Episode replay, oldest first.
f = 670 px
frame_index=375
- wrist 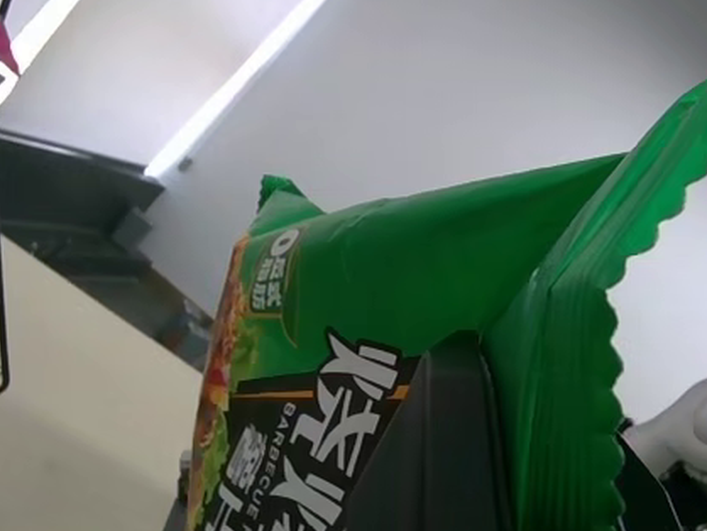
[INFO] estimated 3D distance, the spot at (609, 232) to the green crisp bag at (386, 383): 2.1 inches
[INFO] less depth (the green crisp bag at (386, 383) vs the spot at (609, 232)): The spot at (609, 232)
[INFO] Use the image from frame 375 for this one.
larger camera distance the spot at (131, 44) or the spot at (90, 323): The spot at (131, 44)
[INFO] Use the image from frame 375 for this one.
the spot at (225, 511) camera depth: 6.0 inches
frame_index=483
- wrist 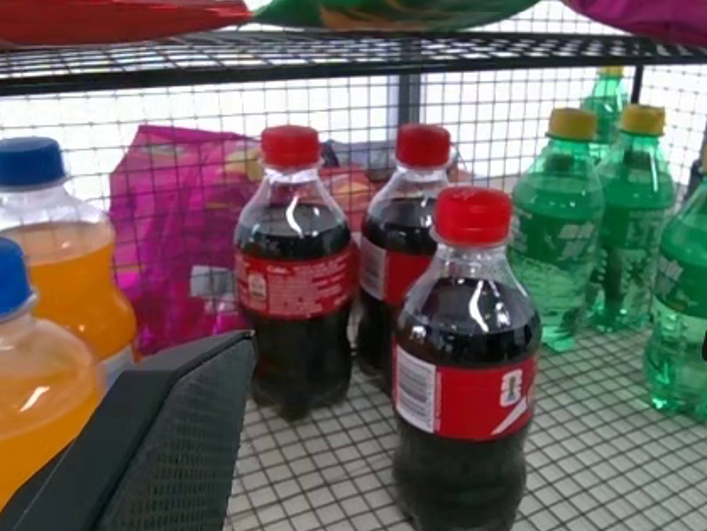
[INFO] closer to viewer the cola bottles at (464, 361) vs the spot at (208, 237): The cola bottles at (464, 361)
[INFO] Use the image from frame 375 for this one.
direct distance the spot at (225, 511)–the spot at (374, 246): 3.0 inches
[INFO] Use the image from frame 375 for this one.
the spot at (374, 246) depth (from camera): 4.8 inches
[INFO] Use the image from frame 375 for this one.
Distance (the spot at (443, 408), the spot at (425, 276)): 1.6 inches
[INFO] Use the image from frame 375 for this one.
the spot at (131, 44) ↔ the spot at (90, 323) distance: 37.0 inches
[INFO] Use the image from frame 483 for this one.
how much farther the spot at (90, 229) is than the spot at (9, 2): 6.0 inches
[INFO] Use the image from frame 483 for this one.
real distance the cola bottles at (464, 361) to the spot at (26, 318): 5.8 inches
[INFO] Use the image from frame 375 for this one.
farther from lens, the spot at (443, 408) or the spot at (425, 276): The spot at (425, 276)
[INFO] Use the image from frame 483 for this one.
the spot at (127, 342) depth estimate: 13.2 inches
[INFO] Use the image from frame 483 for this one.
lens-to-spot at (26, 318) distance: 7.8 inches
